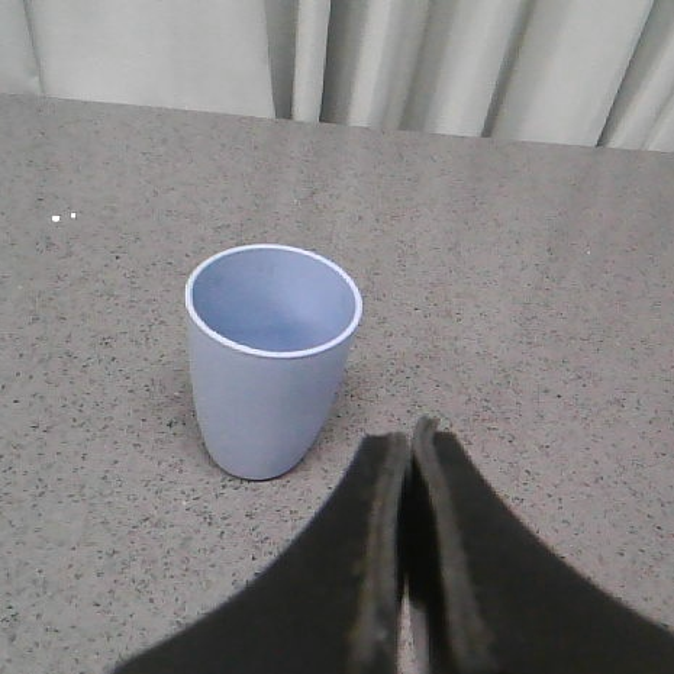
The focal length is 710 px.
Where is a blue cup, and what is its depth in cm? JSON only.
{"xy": [271, 308], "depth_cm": 36.6}
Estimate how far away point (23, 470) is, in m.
0.34
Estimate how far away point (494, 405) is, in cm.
44.5
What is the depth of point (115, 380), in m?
0.40
